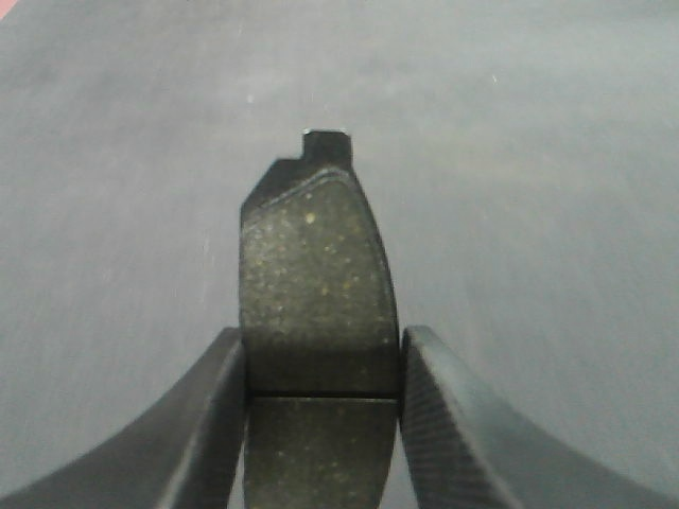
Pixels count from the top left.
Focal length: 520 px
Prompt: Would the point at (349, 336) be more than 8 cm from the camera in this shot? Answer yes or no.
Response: Yes

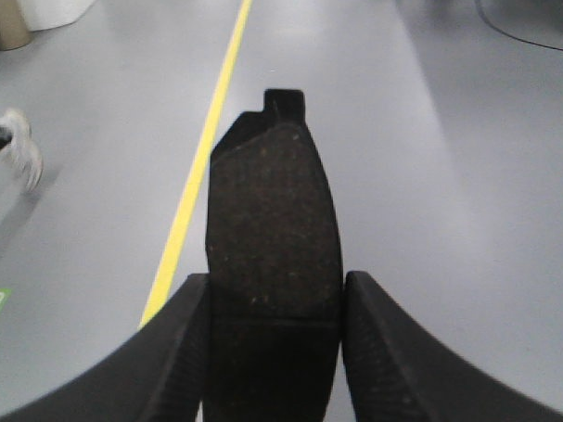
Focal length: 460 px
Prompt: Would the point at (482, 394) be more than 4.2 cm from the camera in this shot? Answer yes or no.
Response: Yes

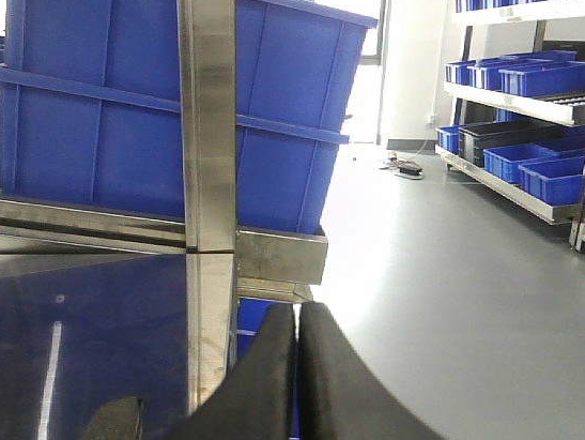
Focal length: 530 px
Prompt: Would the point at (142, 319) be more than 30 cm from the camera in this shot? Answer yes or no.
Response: Yes

